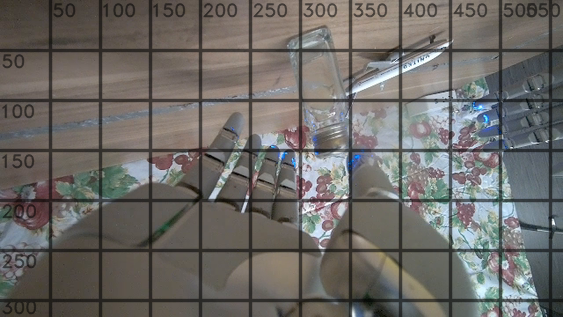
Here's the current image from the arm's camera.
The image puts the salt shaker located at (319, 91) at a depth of 6.5in.
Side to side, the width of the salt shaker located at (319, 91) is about 1.5in.
